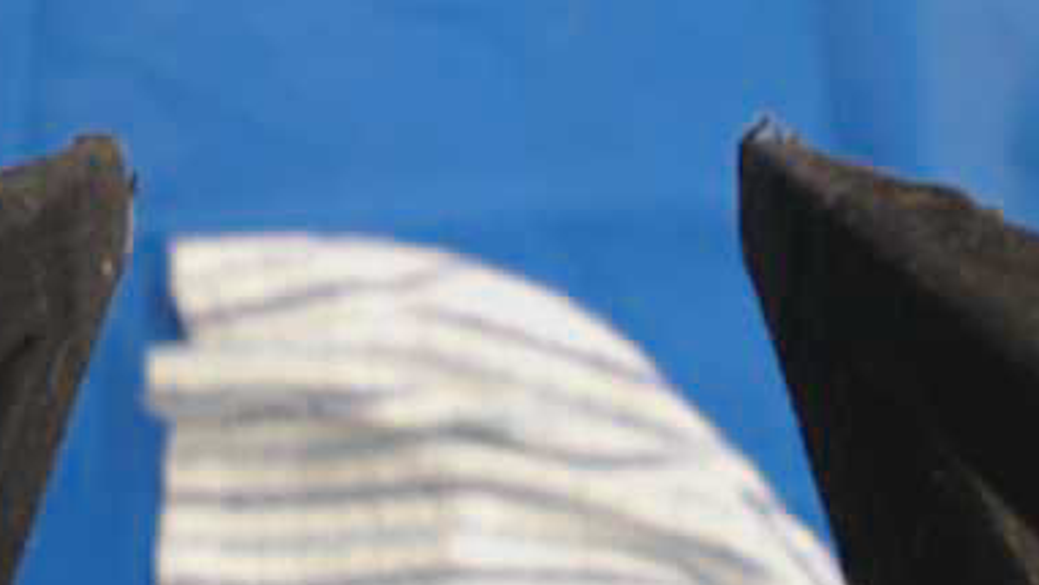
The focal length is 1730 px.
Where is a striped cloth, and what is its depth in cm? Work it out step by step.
Location: (441, 491)
Opposite edges: (167, 466), (752, 466)
Size in pixels = 752 − 167 = 585 px
Physical size ≈ 17.6 cm
Distance from the camera = focal length × physical size ÷ size in pixels = 1730 × 17.6 ÷ 585 = 52.0 cm
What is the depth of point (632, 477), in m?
0.508
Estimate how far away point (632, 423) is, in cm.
51.7
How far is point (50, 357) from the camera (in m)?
0.146
